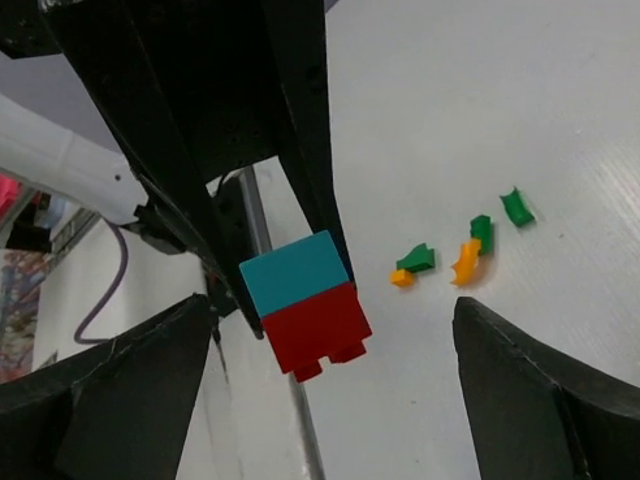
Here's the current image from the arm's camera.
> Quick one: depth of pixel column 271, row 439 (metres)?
Roughly 0.508 m.
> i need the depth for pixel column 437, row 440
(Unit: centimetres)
39.6 cm.
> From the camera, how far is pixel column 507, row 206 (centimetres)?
Pixel column 507, row 206 sits about 41.5 cm away.
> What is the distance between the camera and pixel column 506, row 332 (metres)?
That's 0.109 m.
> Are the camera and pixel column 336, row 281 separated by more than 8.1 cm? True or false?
true
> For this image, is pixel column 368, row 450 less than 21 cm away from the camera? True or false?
false
